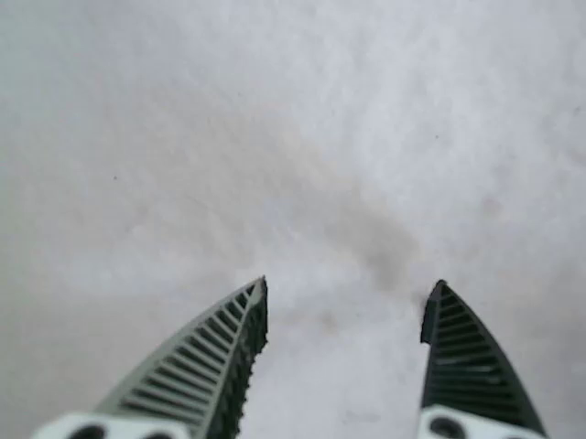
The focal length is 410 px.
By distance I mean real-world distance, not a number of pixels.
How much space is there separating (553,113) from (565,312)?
6.4 cm

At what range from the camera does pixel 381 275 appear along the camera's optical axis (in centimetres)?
13.4

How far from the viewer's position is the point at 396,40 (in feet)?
0.390

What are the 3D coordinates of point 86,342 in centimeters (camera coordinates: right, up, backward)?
(-7.2, -4.3, -14.4)

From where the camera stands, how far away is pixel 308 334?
140 mm

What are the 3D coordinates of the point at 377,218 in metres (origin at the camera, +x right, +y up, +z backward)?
(0.027, 0.000, -0.130)

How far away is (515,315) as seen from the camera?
135 millimetres

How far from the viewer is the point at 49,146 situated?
0.130m

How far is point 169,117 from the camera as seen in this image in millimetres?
126

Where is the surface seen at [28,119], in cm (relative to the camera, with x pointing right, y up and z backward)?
(-8.1, 3.1, -12.8)

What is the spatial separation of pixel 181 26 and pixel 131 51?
0.017 metres

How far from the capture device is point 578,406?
0.462ft

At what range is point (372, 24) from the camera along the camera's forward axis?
4.66 inches

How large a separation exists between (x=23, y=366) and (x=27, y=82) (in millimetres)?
98

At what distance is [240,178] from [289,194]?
1.6 cm

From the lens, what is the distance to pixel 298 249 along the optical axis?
0.134 metres

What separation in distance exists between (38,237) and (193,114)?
6.6cm

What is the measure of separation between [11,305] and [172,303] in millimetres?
56
